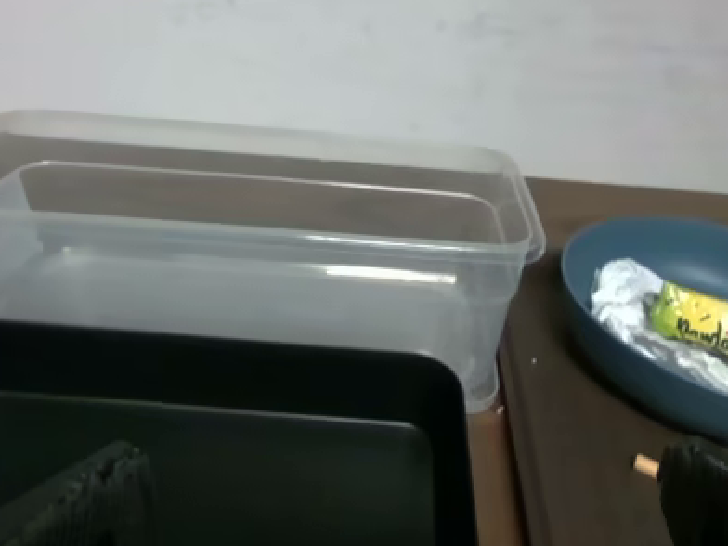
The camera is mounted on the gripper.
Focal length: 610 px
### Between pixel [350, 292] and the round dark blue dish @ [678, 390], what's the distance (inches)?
6.8

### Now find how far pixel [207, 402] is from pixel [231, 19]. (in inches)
15.0

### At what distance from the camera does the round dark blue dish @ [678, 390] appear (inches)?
11.6

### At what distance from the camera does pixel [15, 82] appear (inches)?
23.4

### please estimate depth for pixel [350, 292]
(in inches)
11.7

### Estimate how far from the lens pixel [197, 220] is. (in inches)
16.4

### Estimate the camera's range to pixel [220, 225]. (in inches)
10.8

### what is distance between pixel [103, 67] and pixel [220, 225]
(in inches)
15.6

